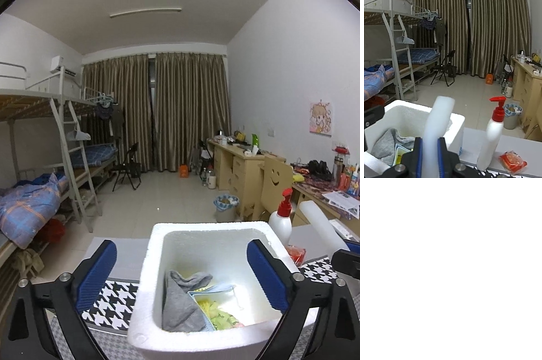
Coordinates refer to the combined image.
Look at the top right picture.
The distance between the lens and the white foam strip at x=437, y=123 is 13 cm.
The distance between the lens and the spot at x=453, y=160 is 9 cm.
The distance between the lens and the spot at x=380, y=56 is 273 cm.
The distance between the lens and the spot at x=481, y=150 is 30 cm.
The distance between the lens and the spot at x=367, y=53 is 236 cm.
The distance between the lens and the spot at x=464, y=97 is 252 cm.
